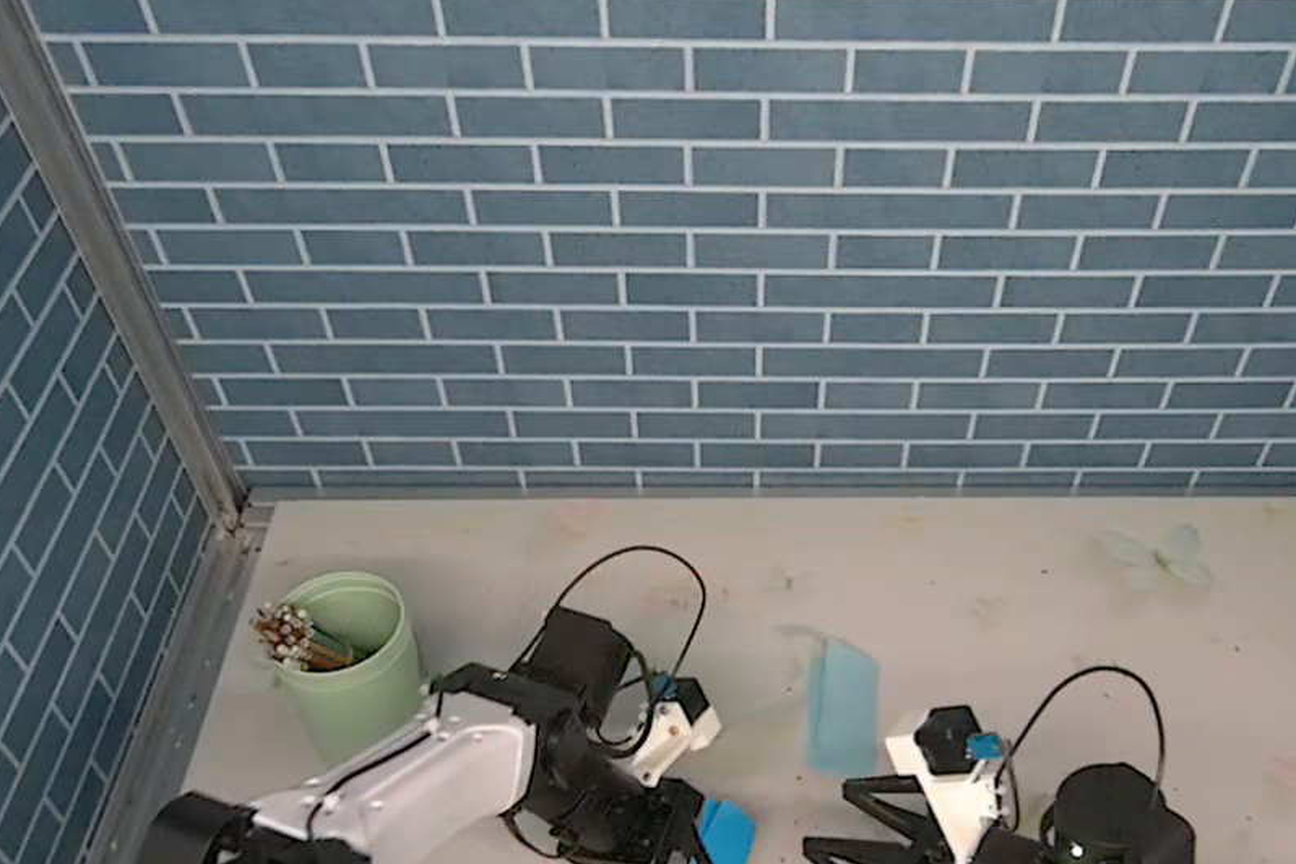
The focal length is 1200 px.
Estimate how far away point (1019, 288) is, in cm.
107.9
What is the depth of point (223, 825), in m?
0.50
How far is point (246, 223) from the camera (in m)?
1.01
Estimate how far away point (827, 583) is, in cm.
115.9
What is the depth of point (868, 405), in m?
1.19
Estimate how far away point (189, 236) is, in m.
1.04
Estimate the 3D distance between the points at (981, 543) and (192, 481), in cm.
81.0
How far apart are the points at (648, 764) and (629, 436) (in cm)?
47.7
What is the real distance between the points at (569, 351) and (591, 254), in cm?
10.8
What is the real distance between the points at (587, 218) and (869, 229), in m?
0.24
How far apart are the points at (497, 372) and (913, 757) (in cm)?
65.3
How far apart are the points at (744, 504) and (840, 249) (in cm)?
30.8
